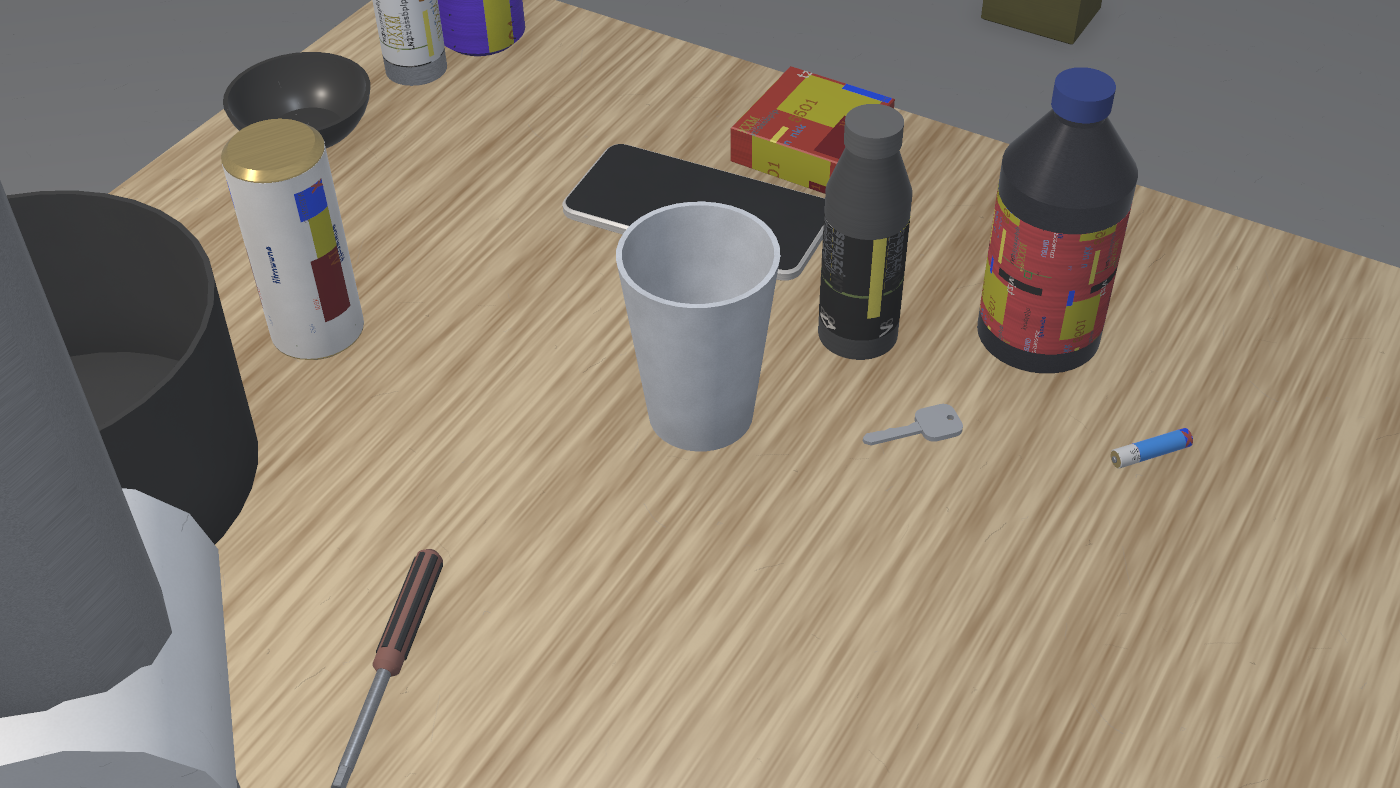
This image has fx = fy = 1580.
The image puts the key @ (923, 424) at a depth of 33.6 inches.
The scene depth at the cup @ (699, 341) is 30.5 inches.
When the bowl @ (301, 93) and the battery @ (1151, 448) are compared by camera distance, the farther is the bowl.
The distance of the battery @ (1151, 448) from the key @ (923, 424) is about 4.7 inches.
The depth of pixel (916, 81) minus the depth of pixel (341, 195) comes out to 63.9 inches.
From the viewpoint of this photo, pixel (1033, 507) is 32.1 inches away.
